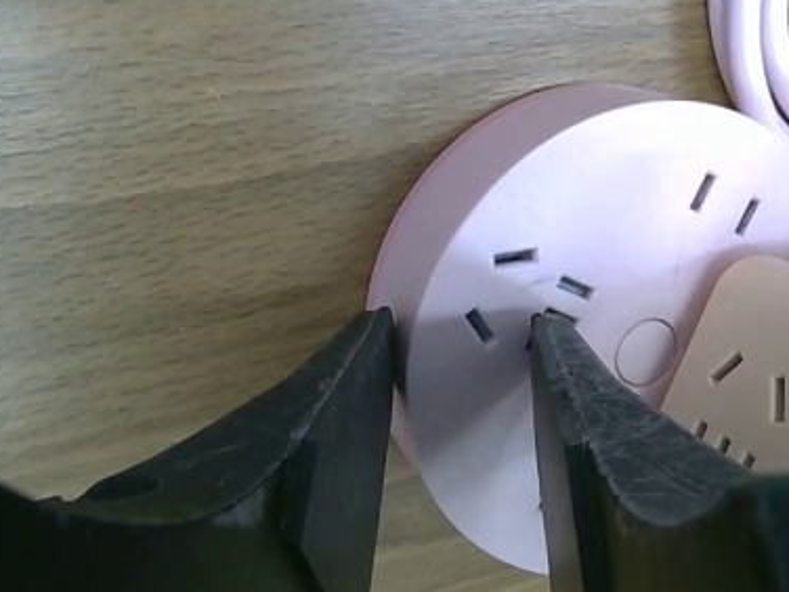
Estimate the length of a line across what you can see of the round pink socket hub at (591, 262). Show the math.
True size ≈ 8.6 cm
Edges: (410, 446), (739, 114)
Size in pixels = √((739 - 410)² + (446 - 114)²) = 467 px
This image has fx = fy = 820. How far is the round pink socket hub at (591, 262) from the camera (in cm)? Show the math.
Distance = focal length × true size / size in pixels = 820 × 8.6 / 467 = 15.1 cm
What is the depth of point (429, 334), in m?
0.142
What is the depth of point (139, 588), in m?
0.050
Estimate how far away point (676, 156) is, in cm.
15.2
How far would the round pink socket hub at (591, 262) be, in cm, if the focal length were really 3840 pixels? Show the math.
Distance = focal length × true size / size in pixels = 3840 × 8.6 / 467 = 70.7 cm
